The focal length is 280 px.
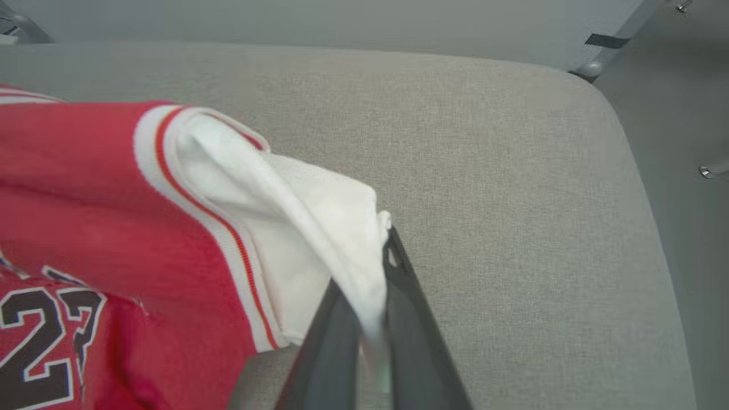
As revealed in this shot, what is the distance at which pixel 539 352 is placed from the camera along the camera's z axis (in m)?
0.21

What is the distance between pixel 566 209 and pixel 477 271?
0.11m

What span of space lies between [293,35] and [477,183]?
0.47 meters

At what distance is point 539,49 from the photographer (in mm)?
486

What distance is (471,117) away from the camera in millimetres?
291

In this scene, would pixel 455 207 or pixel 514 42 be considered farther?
pixel 514 42

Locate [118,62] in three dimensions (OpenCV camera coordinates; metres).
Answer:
(-0.285, -0.164, 0.312)

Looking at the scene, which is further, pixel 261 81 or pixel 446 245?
pixel 261 81

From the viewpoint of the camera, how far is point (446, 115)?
290 millimetres

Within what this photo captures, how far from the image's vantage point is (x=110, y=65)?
30.9 centimetres

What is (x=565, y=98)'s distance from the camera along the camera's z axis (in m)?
0.32

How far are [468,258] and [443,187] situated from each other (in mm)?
66

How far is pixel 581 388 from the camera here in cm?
20.2

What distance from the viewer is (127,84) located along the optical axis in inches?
11.58

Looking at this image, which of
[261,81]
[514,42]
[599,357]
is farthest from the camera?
[514,42]

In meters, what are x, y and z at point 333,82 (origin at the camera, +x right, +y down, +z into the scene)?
(-0.033, -0.133, 0.306)

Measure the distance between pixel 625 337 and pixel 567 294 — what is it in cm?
5.6
